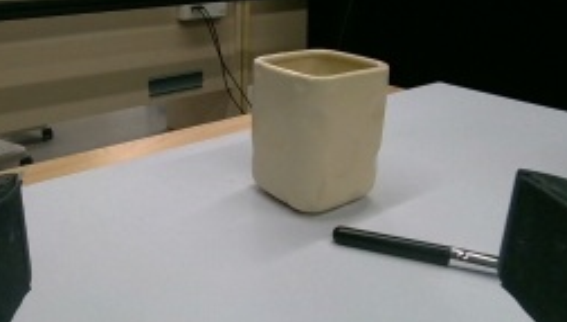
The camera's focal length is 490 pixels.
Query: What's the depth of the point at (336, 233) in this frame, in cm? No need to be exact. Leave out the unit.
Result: 34
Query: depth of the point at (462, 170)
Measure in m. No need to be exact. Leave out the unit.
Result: 0.47
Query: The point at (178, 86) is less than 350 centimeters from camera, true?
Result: yes
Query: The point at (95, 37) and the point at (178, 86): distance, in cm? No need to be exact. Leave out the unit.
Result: 33
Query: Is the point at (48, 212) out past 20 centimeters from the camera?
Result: yes
